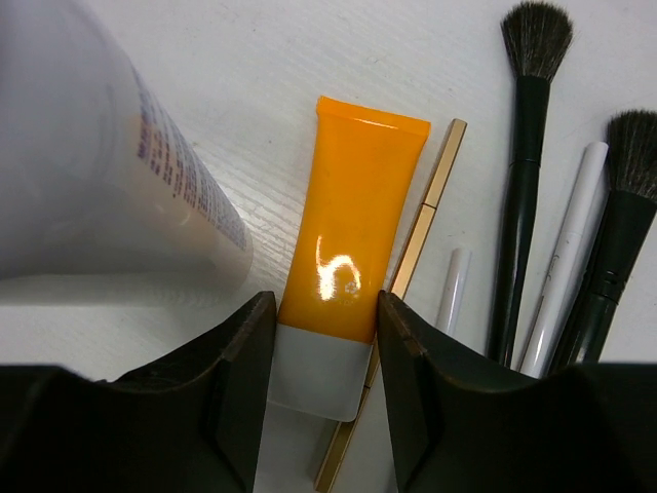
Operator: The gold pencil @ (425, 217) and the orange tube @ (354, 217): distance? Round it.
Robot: Approx. 3 centimeters
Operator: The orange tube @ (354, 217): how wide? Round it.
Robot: Approx. 3 centimeters
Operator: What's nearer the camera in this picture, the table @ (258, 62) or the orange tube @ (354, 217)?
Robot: The orange tube
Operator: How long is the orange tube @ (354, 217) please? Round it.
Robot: Approx. 11 centimeters
